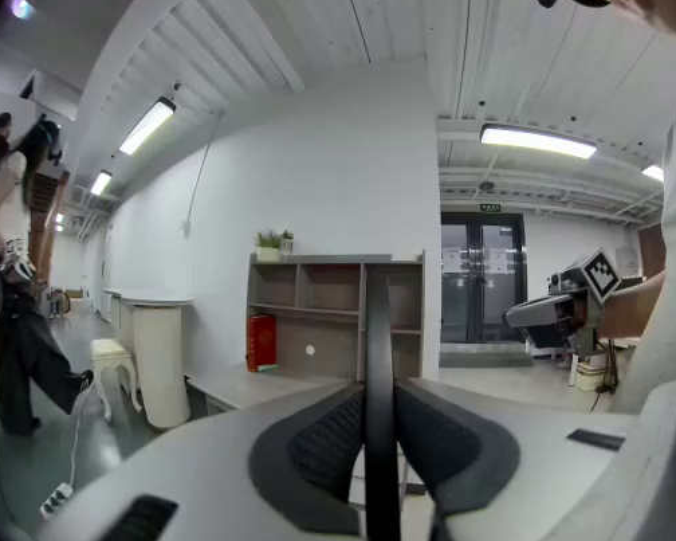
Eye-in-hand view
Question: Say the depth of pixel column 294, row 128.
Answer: 127.2 centimeters.

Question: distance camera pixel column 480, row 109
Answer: 130.9 centimeters.

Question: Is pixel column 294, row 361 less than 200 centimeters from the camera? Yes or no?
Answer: Yes.

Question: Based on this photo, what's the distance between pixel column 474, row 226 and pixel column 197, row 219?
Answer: 358.7 centimeters.

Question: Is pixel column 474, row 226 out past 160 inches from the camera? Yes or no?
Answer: No.

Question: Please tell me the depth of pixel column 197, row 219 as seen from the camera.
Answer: 148.6 centimeters.

